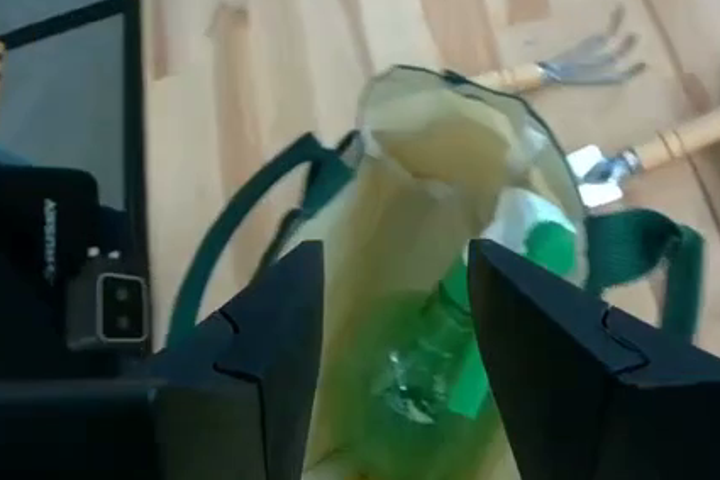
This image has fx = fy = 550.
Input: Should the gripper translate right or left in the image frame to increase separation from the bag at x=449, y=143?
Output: left
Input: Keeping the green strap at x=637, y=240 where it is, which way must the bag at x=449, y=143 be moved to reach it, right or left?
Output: right
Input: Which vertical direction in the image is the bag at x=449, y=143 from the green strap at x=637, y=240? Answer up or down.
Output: up
